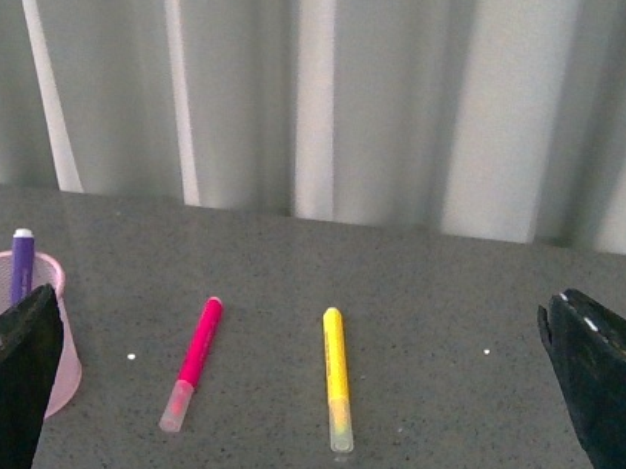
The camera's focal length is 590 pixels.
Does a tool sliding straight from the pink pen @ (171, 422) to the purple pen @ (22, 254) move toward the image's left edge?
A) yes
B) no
A)
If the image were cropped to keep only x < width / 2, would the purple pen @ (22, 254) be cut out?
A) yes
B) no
B)
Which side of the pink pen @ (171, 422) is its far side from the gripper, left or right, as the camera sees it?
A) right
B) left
B)
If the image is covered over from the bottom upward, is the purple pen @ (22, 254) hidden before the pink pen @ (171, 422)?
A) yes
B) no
B)
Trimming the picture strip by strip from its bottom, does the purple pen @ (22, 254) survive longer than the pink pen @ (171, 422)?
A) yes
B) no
A)
